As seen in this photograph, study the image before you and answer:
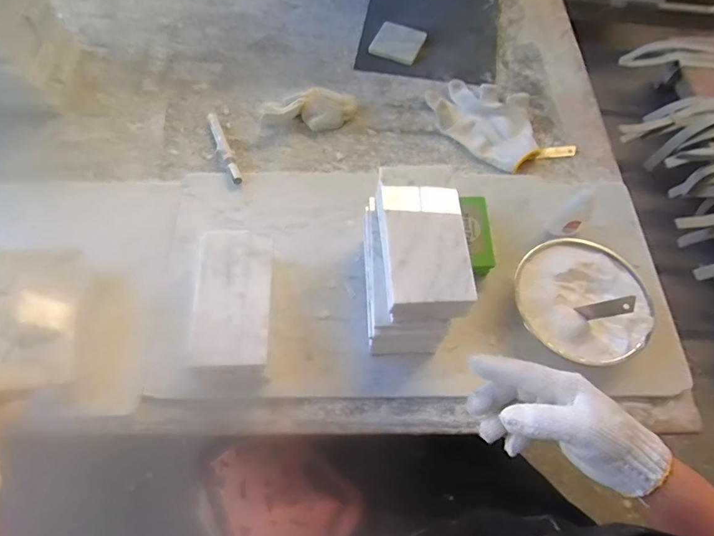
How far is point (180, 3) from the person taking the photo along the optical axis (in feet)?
2.589

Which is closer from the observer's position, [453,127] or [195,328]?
[195,328]

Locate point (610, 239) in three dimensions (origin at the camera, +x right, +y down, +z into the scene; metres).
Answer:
(0.336, -0.037, 0.595)

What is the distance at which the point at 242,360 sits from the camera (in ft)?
1.468

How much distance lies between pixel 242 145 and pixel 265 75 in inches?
5.93

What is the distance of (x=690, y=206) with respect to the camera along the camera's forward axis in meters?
1.883

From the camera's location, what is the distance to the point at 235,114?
68.7cm

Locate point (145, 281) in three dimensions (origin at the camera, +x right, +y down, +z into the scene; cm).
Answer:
(-24.8, 1.5, 52.7)

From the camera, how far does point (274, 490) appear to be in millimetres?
568

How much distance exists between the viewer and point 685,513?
1.164ft

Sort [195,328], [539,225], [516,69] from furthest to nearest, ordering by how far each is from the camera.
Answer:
[516,69] > [539,225] > [195,328]

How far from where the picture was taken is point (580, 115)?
728mm

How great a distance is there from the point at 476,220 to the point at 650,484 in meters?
0.310

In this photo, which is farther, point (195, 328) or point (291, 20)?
point (291, 20)

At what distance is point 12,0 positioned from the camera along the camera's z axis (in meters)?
0.574

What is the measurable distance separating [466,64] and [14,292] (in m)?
0.693

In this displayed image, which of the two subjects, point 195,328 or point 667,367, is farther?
point 667,367

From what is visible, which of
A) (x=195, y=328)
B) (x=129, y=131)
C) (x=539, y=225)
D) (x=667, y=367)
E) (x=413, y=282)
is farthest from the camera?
(x=129, y=131)

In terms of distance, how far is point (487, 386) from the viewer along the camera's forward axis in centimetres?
41.4

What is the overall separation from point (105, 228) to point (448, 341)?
17.78 inches

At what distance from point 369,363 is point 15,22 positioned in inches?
24.71

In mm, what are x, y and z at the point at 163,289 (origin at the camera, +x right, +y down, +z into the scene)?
(-222, 25, 517)

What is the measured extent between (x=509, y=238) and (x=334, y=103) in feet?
1.010
